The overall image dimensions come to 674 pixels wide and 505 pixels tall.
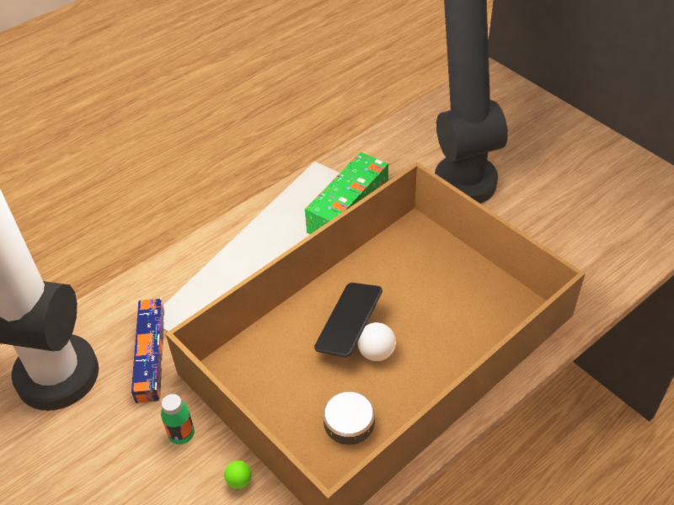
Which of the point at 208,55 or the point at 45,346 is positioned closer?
the point at 45,346

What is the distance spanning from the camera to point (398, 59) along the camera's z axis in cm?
348.1

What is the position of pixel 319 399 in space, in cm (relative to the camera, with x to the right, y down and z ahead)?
(-2.9, 25.0, 144.8)

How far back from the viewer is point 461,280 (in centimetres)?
161.3

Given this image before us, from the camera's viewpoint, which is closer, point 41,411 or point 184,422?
point 184,422

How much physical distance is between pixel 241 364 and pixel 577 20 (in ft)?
3.357

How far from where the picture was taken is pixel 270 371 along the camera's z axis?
148.8 centimetres

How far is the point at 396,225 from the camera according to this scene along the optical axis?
1715 millimetres

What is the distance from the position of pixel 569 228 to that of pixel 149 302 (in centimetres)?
83.3

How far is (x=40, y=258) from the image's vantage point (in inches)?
110.33

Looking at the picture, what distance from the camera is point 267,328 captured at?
1.551m

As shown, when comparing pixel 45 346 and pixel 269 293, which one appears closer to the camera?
pixel 45 346

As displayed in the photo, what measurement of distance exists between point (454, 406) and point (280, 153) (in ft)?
6.211

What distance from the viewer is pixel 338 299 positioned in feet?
5.222

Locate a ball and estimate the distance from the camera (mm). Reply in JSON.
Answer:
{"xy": [377, 342], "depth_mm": 1450}

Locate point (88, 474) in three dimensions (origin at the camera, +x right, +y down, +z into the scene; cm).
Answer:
(-40.1, 35.8, 137.0)

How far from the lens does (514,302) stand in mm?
1575

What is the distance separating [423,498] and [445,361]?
2.767 feet

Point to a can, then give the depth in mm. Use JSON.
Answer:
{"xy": [349, 417], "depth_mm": 1382}
